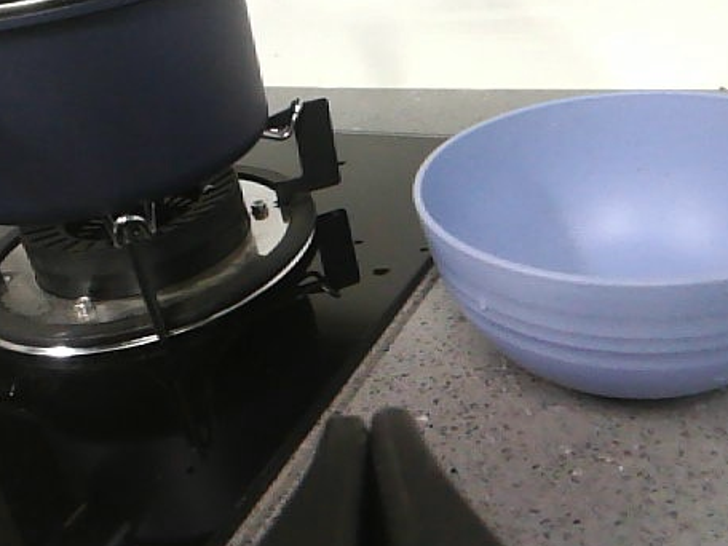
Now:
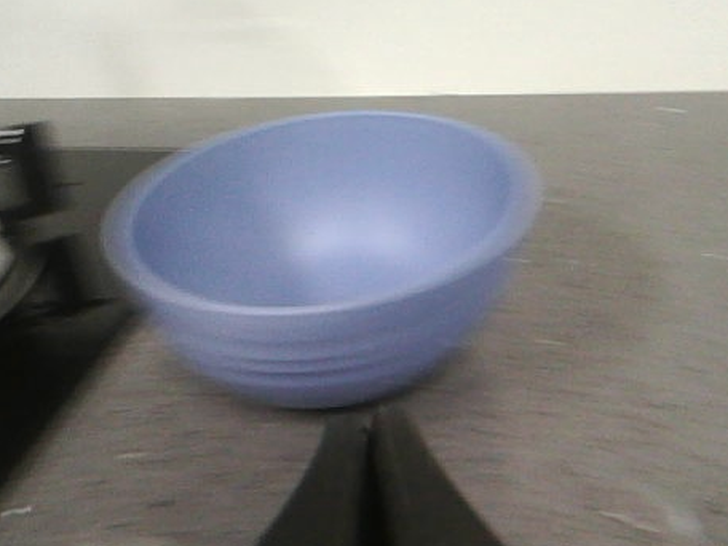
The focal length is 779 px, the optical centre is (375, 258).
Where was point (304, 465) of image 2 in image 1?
[601, 454]
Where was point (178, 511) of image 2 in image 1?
[470, 481]
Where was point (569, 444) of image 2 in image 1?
out of view
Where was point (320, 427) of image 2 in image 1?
[614, 417]
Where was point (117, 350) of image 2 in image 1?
[394, 319]
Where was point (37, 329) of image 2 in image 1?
[318, 293]
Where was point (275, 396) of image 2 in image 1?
[582, 376]
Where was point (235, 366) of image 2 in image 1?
[548, 338]
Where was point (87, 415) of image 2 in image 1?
[370, 377]
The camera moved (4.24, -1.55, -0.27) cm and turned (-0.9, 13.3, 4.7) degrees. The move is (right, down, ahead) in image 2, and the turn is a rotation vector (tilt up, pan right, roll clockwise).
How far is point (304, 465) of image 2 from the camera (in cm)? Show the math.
Same point in image 1: (601, 454)
Lens distortion: small
Corrected for the turn = (601, 454) rotated by (0.9, -13.3, -4.7) degrees = (428, 422)
Parallax in x = 428 - 304 = 124 px
Pixels from centre = 428 - 375 = 53 px
Depth = (focal length * move right - pixels from centre * move ahead) / parallax = (779 * 4.24 - 53 * (-0.27)) / 124 = (3302.96 - (-14.31)) / 124 = 3317.27 / 124 = 26.8 cm
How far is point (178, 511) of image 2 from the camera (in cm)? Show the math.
Same point in image 1: (470, 481)
Lens distortion: small
Corrected for the turn = (470, 481) rotated by (0.9, -13.3, -4.7) degrees = (306, 466)
Parallax in x = 306 - 178 = 128 px
Pixels from centre = 306 - 375 = -69 px
Depth = (focal length * move right - pixels from centre * move ahead) / parallax = (779 * 4.24 - (-69) * (-0.27)) / 128 = (3302.96 - 18.63) / 128 = 3284.33 / 128 = 25.7 cm
